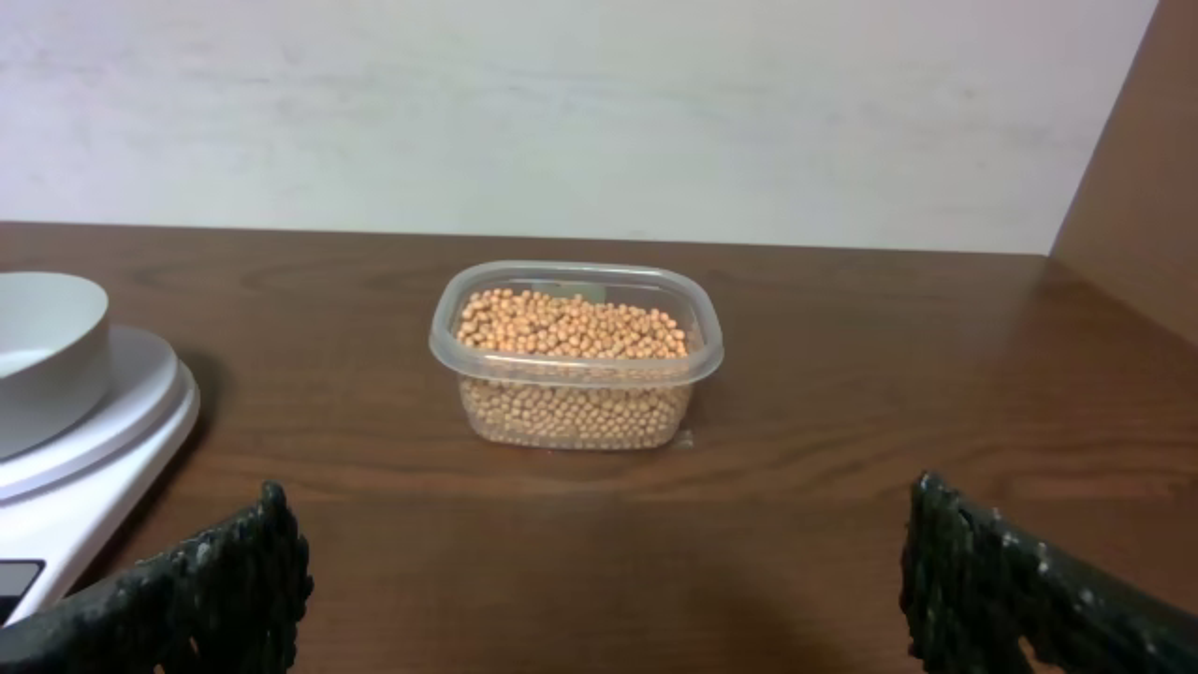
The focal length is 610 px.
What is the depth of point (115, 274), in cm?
52.3
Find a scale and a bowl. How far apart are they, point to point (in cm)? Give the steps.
Scale: pixel (77, 480), depth: about 27.9 cm
Bowl: pixel (57, 371), depth: about 26.5 cm
Difference in the image plane: about 5.2 cm
Depth difference = 27.9 - 26.5 = 1.4 cm
Distance = sqrt(difference in the image plane^2 + depth difference^2) = sqrt(5.2^2 + 1.4^2) = 5.4 cm
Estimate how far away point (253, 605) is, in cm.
8.4
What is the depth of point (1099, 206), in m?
0.617
